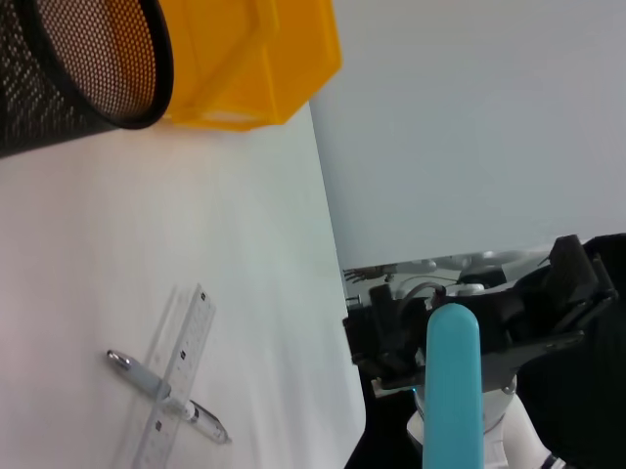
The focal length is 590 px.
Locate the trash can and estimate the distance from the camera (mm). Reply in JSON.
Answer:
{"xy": [245, 60], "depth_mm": 357}

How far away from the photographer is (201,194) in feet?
1.535

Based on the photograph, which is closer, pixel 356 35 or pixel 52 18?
pixel 52 18

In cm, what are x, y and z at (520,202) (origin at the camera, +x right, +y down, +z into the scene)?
(26.2, -4.2, 73.2)

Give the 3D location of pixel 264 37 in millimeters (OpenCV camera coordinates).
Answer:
(-24, -116, 349)

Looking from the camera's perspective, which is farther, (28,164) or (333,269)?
(333,269)

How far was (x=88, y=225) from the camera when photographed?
345 millimetres

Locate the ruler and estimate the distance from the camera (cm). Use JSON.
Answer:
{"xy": [176, 382], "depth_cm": 38.4}

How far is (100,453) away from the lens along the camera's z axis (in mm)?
325

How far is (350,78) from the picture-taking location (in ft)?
2.493

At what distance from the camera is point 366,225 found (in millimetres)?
797

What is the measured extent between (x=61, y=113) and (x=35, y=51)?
0.026m

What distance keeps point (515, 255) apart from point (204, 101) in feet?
6.340

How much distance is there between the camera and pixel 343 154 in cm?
78.5

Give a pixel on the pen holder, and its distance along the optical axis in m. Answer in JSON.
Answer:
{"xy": [78, 67], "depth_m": 0.265}

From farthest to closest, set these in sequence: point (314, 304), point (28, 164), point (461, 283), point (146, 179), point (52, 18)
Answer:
1. point (461, 283)
2. point (314, 304)
3. point (146, 179)
4. point (28, 164)
5. point (52, 18)

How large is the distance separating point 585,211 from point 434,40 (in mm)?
271

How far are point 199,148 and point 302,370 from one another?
256mm

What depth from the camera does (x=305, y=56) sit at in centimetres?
47.0

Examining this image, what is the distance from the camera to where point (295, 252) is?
63.5 cm
